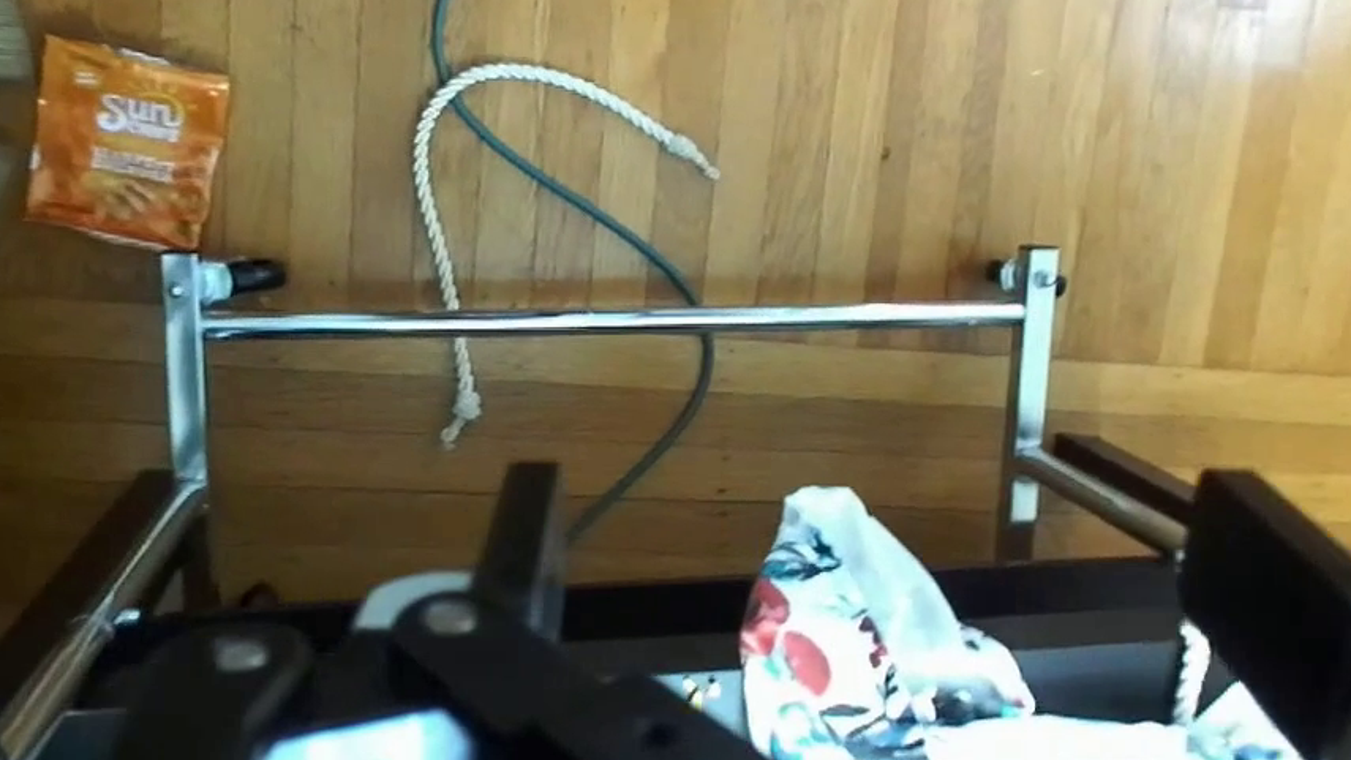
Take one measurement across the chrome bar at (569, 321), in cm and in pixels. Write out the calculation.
Physical size ≈ 67.0 cm
Edge pixels: (202, 326), (1024, 315)
Size in pixels = √((1024 − 202)² + (326 − 315)²) = 822 px
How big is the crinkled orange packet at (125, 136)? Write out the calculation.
Physical size ≈ 15.3 cm
Edge pixels: (105, 238), (142, 53)
Size in pixels = √((142 − 105)² + (238 − 53)²) = 189 px
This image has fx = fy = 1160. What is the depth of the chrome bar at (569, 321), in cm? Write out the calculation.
Distance from the camera = focal length × physical size ÷ size in pixels = 1160 × 67.0 ÷ 822 = 94.5 cm
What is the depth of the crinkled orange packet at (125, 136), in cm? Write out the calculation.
Distance from the camera = focal length × physical size ÷ size in pixels = 1160 × 15.3 ÷ 189 = 93.9 cm
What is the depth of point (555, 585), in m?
0.15
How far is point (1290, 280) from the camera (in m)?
1.17
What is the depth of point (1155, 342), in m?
1.16
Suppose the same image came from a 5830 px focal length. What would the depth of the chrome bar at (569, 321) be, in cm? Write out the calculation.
Distance from the camera = focal length × physical size ÷ size in pixels = 5830 × 67.0 ÷ 822 = 475.2 cm
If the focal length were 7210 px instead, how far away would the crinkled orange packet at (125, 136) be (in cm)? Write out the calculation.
Distance from the camera = focal length × physical size ÷ size in pixels = 7210 × 15.3 ÷ 189 = 583.7 cm
